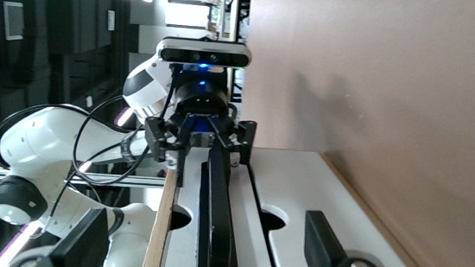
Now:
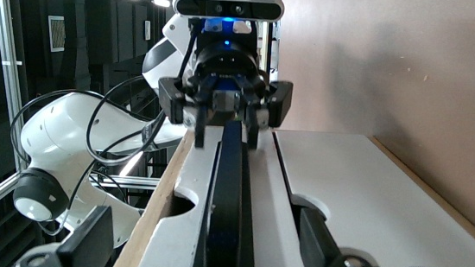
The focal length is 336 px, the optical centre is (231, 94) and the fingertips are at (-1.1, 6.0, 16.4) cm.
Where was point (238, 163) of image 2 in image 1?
[224, 193]
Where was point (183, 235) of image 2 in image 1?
[187, 243]
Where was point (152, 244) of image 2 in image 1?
[166, 250]
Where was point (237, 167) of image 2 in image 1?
[224, 196]
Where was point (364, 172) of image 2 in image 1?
[314, 186]
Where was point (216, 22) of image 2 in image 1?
[193, 65]
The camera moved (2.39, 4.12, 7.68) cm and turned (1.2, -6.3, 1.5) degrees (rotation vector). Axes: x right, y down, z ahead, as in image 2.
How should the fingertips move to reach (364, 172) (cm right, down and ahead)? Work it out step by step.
Match in image 1: (314, 186)
Lens distortion: small
With the camera's turn undone = (314, 186) rotated by (-1.2, 6.3, -1.5) degrees = (358, 194)
Shift in y = 194 − 172 = 22 px
Pixels from centre = 194 − 94 = 100 px
Depth = (focal length × move down − pixels from centre × move ahead) ÷ shift = (336 × 4.12 − 100 × 7.68) ÷ 22 = (1384.32 − 768) ÷ 22 = 616.32 ÷ 22 = 28.0 cm
Right of the camera = (x − centre x) × depth ÷ focal length = (364 − 231) × 28.0 ÷ 336 = 11.1 cm
Down from the camera = (y − centre y) × depth ÷ focal length = (172 − 94) × 28.0 ÷ 336 = 6.5 cm
Offset = (right, down, depth) − fingertips = (11.1, 6.5, 28.0) − (-1.1, 6.0, 16.4) = (12.2, 0.5, 11.6) cm
Between the fingers? no
